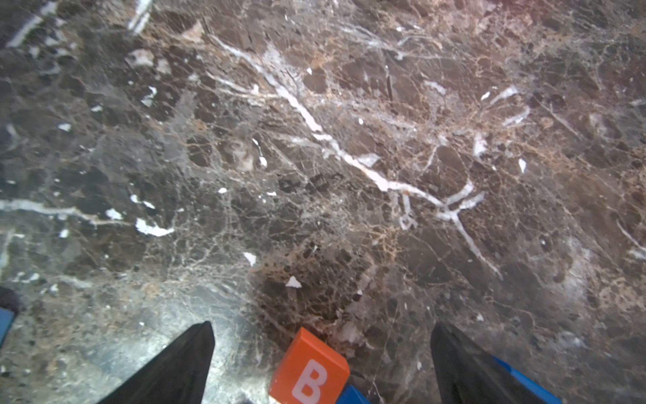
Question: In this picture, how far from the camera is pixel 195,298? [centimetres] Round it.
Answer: about 13 cm

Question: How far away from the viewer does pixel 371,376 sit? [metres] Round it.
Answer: about 0.13 m

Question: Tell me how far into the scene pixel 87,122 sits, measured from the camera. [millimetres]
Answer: about 138 mm

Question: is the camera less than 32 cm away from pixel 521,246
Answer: yes

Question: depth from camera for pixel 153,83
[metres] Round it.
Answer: about 0.14 m

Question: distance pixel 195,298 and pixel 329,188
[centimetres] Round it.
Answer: about 10 cm

